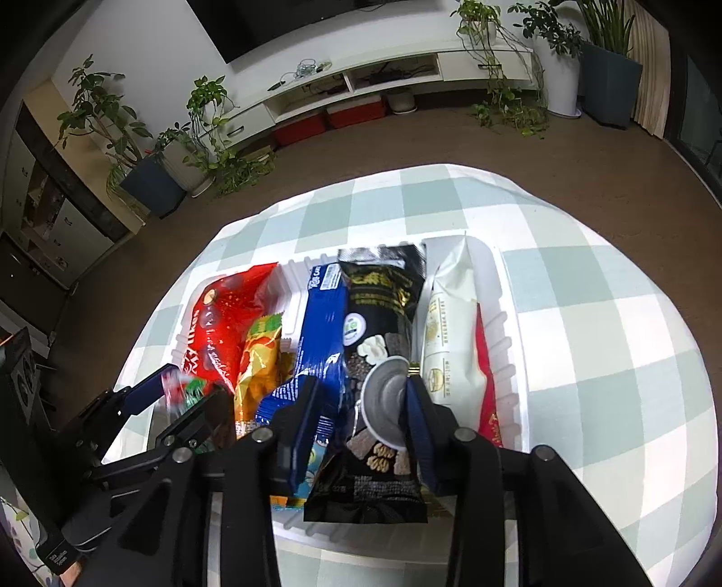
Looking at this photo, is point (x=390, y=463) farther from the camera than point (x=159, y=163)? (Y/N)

N.

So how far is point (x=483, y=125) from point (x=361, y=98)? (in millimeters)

697

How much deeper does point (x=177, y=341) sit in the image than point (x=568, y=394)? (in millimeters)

89

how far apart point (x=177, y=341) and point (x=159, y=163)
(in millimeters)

1981

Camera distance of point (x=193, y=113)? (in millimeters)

1140

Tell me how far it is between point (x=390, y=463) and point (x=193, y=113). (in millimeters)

1970

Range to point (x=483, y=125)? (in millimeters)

1058

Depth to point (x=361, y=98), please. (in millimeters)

1229

